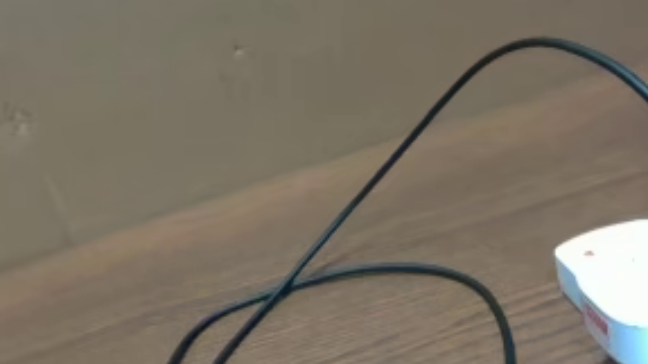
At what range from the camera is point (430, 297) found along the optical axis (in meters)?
0.426

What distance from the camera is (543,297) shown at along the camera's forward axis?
0.402m

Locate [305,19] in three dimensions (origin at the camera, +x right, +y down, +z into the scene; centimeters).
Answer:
(-1.7, -12.8, 59.2)

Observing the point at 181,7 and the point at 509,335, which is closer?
the point at 509,335

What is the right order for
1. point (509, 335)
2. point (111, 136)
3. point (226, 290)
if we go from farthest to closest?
point (111, 136) > point (226, 290) > point (509, 335)

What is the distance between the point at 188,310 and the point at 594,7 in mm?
401

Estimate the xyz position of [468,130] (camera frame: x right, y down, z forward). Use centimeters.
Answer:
(11.1, -4.0, 60.6)

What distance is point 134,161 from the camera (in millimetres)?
615

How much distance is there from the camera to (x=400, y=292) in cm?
43.6

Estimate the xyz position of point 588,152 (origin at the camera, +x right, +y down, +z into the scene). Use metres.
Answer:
(0.174, -0.019, 0.524)

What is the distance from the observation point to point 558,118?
0.581 m

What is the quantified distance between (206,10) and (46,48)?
0.437ft

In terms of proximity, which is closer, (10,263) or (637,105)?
(637,105)

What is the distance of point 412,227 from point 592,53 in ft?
0.631

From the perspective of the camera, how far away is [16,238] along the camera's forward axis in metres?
0.625

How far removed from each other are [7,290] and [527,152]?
422 mm

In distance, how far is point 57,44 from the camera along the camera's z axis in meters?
0.570

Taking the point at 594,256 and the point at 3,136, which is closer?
the point at 594,256

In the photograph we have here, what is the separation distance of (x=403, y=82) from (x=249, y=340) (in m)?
0.281

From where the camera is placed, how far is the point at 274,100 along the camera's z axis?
0.612 meters

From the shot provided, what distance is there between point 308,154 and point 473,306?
0.854 feet

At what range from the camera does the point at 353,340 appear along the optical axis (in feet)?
1.339

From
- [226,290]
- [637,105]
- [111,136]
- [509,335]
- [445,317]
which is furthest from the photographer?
[111,136]
